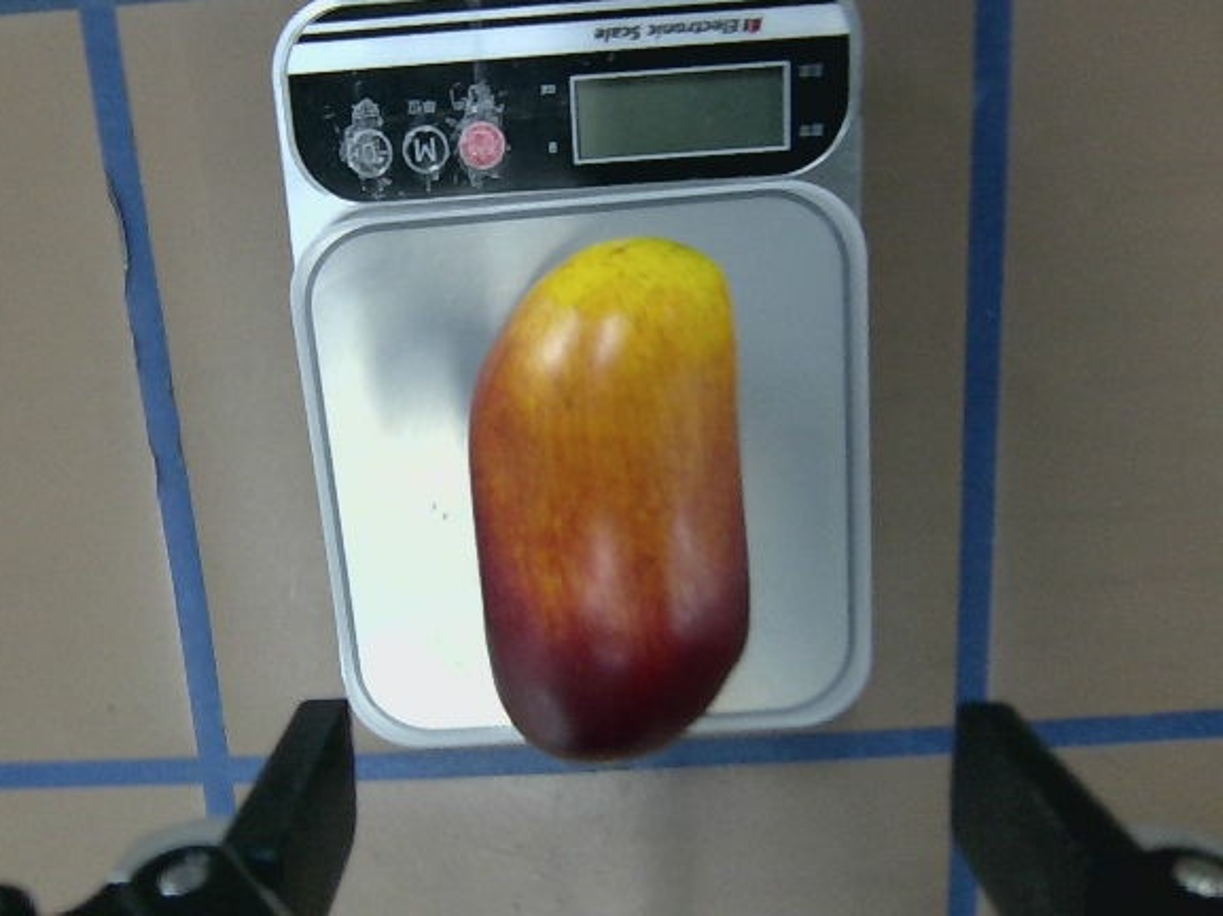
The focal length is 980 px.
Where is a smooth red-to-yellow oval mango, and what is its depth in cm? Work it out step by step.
Pixel: (575, 476)
Edges: (594, 246), (622, 756)
Size in the image = √((622 - 594)² + (756 - 246)²) = 511 px
True size ≈ 10.9 cm
Distance = focal length · true size / size in the image = 980 · 10.9 / 511 = 20.9 cm
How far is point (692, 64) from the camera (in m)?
0.246
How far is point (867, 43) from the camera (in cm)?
26.3
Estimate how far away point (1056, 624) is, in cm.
29.7
